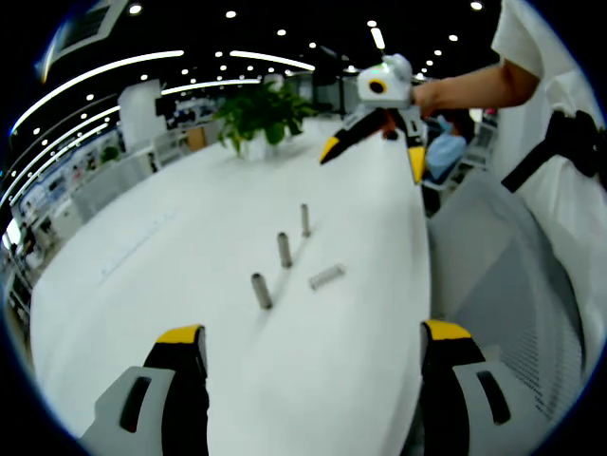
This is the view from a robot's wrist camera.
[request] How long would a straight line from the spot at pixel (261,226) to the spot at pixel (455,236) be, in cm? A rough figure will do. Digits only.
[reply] 35
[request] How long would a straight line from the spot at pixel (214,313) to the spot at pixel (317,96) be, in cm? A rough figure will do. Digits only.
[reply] 568
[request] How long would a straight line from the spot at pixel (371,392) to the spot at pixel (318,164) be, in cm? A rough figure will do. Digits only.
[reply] 62
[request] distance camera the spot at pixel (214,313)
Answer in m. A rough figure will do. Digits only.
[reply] 0.23
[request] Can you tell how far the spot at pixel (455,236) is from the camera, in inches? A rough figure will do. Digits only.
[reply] 11
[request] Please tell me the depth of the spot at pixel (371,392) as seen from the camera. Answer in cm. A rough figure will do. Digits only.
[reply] 15
